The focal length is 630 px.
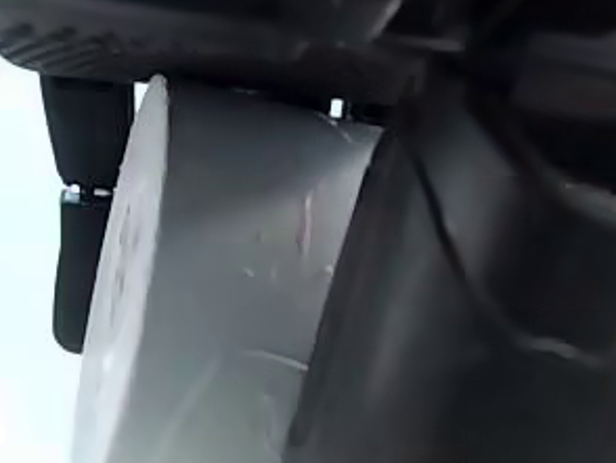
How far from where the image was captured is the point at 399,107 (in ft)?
0.206

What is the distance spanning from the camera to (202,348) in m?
0.083

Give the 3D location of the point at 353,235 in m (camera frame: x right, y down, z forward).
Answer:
(0.005, 0.000, 0.067)

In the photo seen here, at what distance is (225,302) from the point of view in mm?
84

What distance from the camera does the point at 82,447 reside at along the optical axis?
106 millimetres

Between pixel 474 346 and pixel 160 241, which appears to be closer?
pixel 474 346

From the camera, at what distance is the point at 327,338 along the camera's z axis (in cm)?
7.1

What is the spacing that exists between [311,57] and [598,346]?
0.156ft

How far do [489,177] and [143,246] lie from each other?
0.176 feet

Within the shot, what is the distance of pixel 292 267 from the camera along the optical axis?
3.38 inches

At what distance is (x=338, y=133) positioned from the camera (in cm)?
9.5

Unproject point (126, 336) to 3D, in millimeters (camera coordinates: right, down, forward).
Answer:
(-26, 15, 89)

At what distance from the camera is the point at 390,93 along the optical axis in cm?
8.5

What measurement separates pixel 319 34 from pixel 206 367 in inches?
1.85

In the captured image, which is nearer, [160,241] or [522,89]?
[522,89]

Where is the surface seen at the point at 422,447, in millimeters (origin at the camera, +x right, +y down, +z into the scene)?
(10, 20, 59)

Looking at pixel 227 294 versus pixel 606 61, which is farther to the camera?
pixel 227 294

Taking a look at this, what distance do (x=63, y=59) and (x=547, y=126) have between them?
0.062 metres

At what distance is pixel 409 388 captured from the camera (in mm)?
59

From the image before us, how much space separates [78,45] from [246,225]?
0.031 meters
